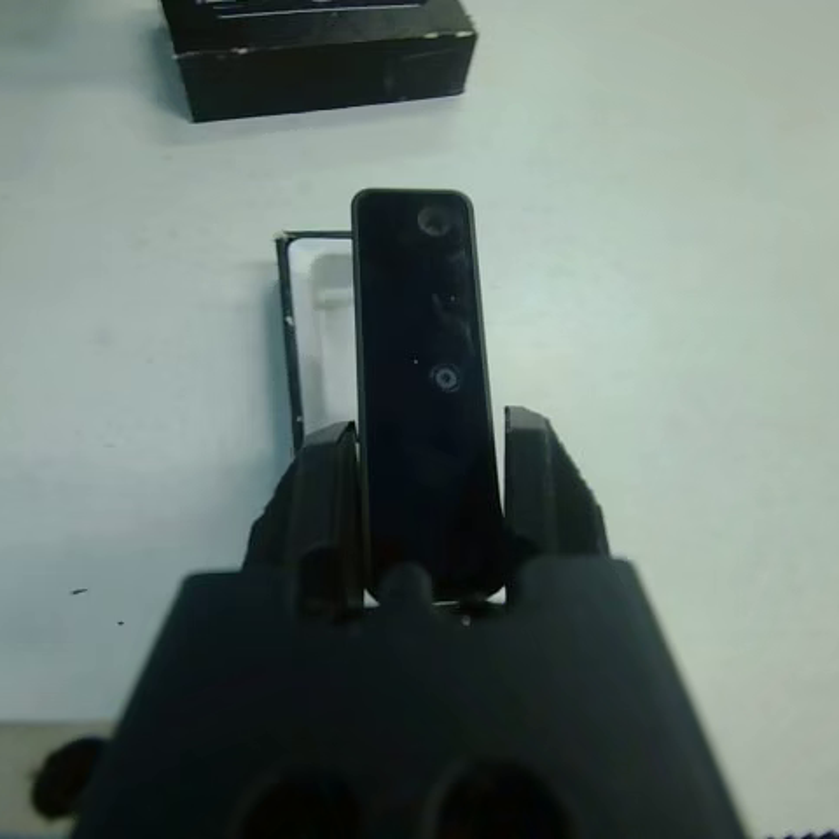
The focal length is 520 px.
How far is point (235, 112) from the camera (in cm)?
19.3
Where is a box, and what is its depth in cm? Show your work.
Location: (254, 56)
Opposite edges: (177, 61), (469, 61)
Apparent size = 469 - 177 = 292 px
Real size ≈ 10.8 cm
Depth = focal length * real size / apparent size = 520 * 10.8 / 292 = 19.2 cm
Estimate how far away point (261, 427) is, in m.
0.162
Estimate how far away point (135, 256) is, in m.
0.172
